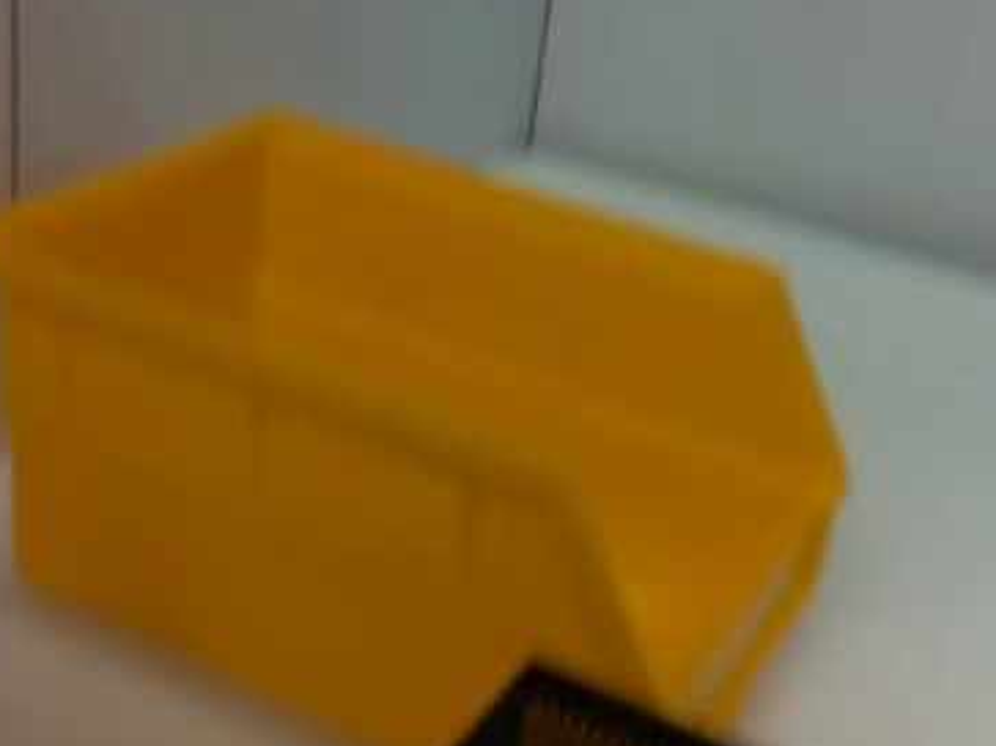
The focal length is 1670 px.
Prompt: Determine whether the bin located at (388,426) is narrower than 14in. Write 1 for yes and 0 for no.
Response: 1

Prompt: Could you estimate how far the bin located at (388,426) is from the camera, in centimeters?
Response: That's 39.3cm.

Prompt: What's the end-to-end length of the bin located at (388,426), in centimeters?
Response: Maybe 23.8cm.

